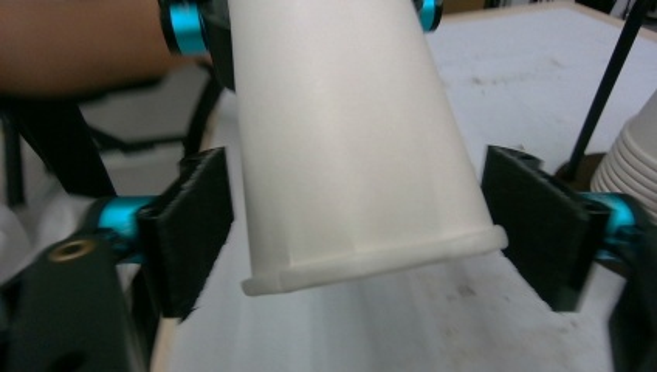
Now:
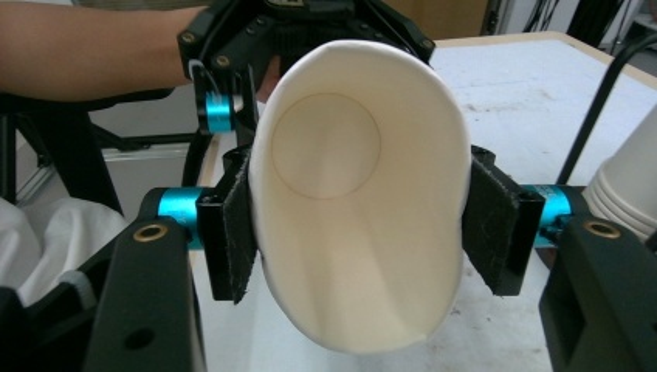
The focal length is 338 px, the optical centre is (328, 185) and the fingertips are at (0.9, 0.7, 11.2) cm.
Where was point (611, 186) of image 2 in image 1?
[639, 146]
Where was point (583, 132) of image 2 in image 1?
[600, 97]
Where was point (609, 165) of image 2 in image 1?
[634, 124]
